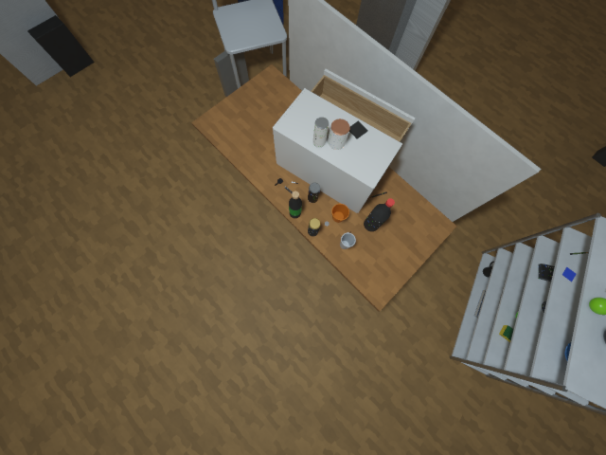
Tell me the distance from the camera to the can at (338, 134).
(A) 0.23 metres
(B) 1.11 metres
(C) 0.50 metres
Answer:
(B) 1.11 metres
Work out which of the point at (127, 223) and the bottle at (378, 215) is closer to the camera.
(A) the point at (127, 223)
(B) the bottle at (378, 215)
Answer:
(B) the bottle at (378, 215)
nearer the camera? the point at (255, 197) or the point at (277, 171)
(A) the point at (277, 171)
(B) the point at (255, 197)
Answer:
(A) the point at (277, 171)
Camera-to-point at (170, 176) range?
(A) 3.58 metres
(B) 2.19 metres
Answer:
(B) 2.19 metres
